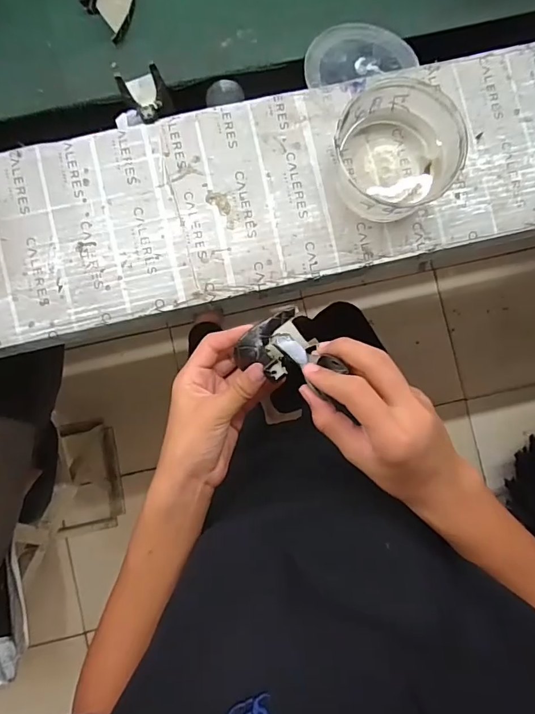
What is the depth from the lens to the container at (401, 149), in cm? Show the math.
Edges: (398, 74), (398, 220)
Actual size across the view ≈ 14.0 cm
Size in pixels = 220 - 74 = 146 px
Focal length ≈ 440 px
Distance = focal length × actual size / size in pixels = 440 × 14.0 / 146 = 42.2 cm
